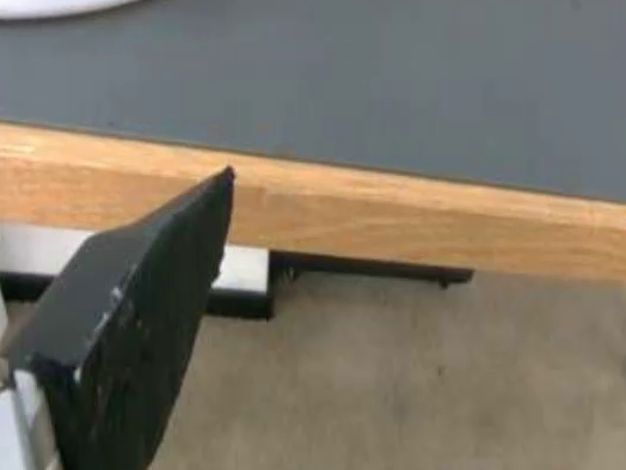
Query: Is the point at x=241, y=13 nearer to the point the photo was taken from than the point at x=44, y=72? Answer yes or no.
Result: No
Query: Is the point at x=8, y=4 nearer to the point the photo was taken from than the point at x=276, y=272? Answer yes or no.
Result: Yes
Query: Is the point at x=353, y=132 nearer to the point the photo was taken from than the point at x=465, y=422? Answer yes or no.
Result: Yes
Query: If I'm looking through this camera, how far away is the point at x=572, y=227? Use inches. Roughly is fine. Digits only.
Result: 8
